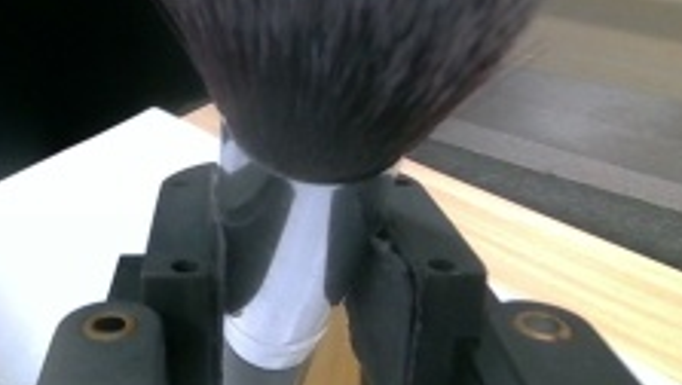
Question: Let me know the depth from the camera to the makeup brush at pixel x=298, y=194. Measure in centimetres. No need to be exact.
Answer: 8 centimetres

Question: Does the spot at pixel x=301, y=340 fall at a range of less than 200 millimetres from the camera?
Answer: yes

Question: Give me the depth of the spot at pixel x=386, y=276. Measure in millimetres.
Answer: 84 millimetres

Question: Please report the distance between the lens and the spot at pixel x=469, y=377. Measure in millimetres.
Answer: 77 millimetres

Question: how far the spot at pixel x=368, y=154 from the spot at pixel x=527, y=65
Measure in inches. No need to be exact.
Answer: 63 inches

